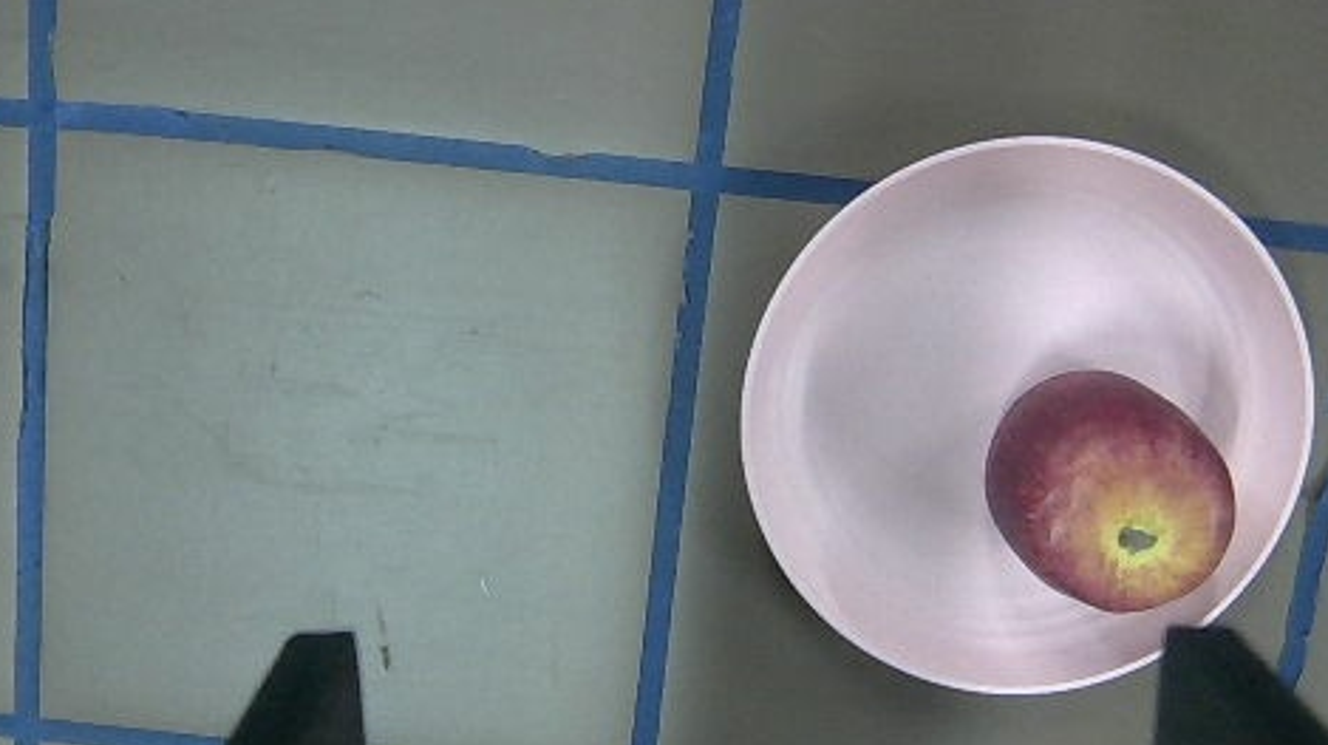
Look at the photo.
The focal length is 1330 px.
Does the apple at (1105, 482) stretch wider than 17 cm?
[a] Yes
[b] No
b

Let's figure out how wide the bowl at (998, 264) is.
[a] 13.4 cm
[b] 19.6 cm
b

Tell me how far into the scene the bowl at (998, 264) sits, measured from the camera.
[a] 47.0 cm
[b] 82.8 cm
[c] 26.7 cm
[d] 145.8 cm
a

